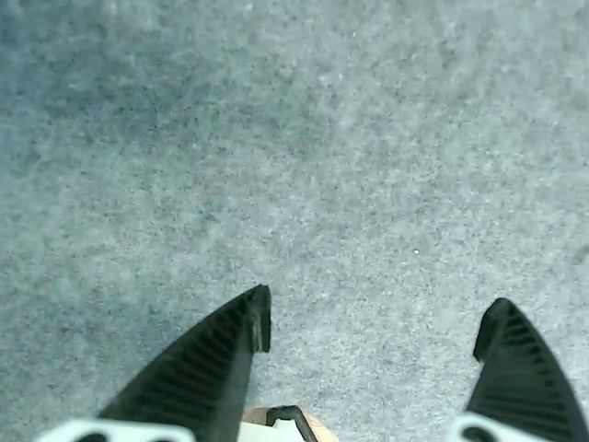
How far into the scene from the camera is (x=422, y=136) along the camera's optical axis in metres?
0.188

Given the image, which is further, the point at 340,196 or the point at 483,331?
the point at 340,196

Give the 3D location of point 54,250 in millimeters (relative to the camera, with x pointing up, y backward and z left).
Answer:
(-13, -193, 116)

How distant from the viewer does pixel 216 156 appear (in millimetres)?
184

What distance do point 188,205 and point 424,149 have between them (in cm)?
11.1

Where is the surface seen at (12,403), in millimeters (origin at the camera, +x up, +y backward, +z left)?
(-94, -213, 152)

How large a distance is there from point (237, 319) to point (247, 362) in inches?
0.44

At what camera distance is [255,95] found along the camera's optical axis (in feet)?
0.586

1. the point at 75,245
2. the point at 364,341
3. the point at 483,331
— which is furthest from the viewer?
the point at 364,341

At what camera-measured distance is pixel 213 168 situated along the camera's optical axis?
18.6 cm

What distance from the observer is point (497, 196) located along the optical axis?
197 mm

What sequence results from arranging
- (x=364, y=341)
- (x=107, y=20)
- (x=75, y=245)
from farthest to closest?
1. (x=364, y=341)
2. (x=75, y=245)
3. (x=107, y=20)

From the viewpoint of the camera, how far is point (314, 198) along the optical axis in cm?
19.2

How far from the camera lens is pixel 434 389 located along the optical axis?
0.224 m

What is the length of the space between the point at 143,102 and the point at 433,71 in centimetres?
12.6

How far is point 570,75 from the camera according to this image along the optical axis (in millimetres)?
184

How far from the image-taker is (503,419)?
0.257 feet

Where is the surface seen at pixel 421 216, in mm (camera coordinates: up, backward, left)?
(2, -198, -55)

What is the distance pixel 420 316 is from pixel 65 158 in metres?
0.182

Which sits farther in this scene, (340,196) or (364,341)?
(364,341)

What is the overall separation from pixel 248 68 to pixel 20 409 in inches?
8.16

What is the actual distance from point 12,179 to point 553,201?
9.78 inches
